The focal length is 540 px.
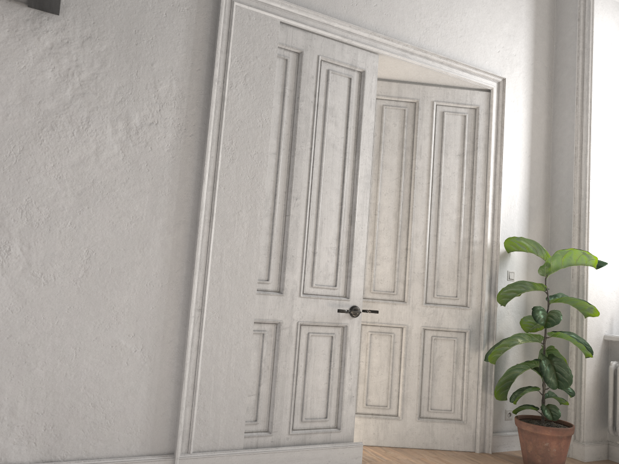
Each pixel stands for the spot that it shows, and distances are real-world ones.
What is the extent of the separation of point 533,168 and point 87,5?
3511 mm

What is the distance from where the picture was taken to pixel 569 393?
3.68 meters

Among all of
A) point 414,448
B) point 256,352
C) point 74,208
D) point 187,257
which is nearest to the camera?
point 74,208

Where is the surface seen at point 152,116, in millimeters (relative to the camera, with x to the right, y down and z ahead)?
(-895, -681, 3047)

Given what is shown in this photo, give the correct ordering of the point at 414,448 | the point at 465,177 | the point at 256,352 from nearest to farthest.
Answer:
the point at 256,352, the point at 414,448, the point at 465,177

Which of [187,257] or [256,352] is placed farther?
[256,352]

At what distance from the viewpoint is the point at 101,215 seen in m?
2.89

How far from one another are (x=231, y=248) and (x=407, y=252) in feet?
5.03

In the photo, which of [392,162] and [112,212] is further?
[392,162]

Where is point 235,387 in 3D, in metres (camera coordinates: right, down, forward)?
(-0.44, 0.90, 3.18)

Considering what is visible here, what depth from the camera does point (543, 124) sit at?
4556 mm

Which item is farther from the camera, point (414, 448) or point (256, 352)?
point (414, 448)

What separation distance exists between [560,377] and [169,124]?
9.93 ft

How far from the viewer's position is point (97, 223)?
288 cm

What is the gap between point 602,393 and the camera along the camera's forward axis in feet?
13.6

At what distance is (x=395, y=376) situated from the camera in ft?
13.3

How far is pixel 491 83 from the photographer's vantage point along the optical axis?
14.1 ft

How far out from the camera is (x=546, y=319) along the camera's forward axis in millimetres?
3707

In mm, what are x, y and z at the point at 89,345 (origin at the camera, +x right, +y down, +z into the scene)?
(-1162, 573, 2826)

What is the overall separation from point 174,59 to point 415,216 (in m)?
2.10

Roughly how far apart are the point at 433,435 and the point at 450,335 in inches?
29.4

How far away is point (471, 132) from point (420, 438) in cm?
240

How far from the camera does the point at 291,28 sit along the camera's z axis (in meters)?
3.52
